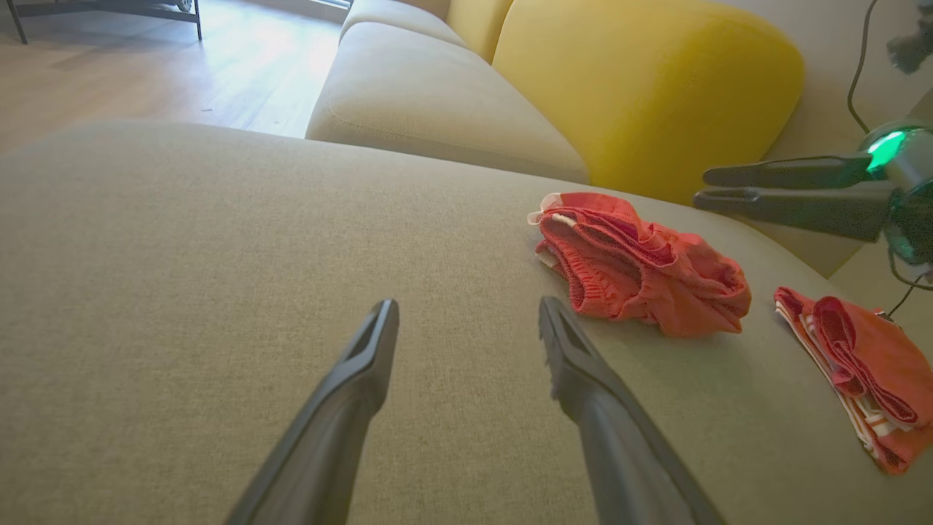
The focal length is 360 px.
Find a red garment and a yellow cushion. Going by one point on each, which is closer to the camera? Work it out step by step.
Red garment: at (646, 272), depth ≈ 24.9 cm
Yellow cushion: at (662, 79), depth ≈ 66.6 cm
Compare the depths: 24.9 < 66.6
Closer to the camera: red garment
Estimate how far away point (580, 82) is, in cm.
90.4
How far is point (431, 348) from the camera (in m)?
0.225
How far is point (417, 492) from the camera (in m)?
0.171
